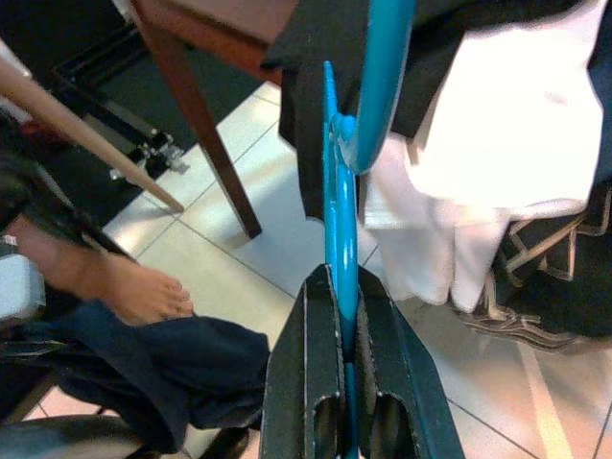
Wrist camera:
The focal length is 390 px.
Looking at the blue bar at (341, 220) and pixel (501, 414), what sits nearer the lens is the blue bar at (341, 220).
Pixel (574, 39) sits 0.185 m from the camera.
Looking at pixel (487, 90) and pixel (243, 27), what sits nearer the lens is pixel (487, 90).
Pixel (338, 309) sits 0.082 m from the camera.
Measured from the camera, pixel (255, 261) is 1.098 m away.
